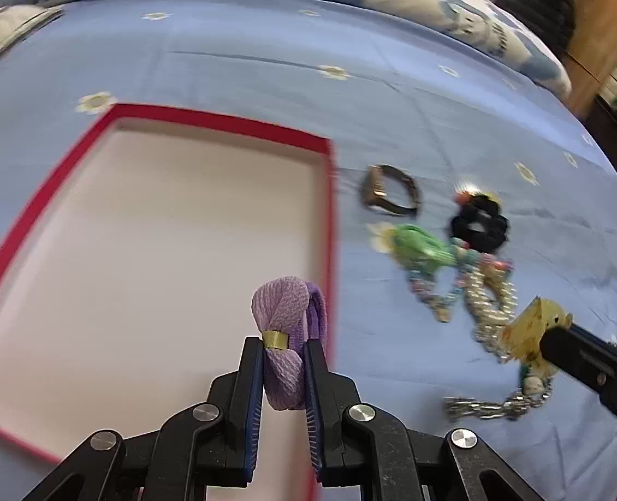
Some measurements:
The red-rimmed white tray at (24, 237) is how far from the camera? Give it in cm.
about 17.5 centimeters

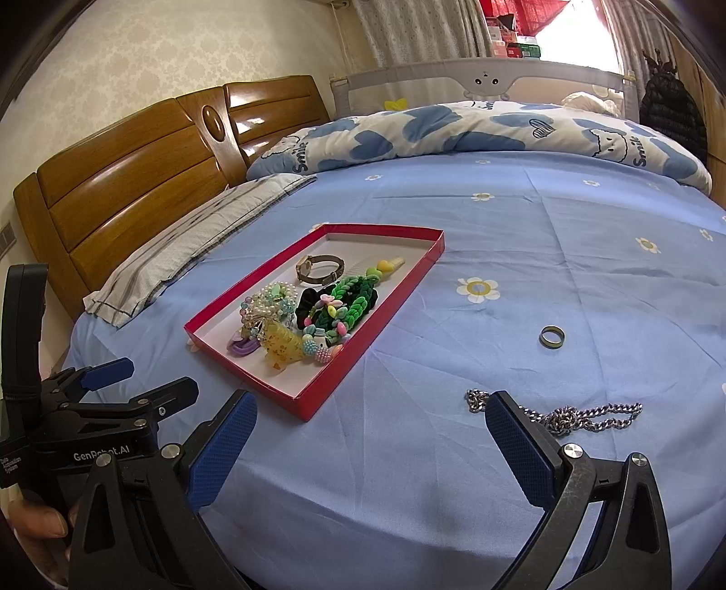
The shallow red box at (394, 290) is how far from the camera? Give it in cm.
about 26.8 centimeters

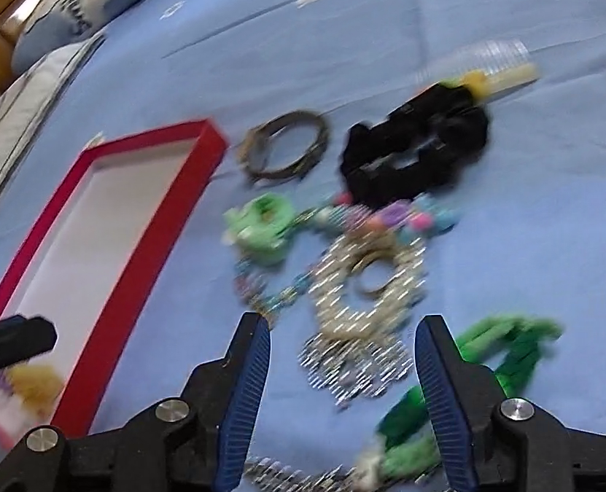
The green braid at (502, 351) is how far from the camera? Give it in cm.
about 15.5 centimeters

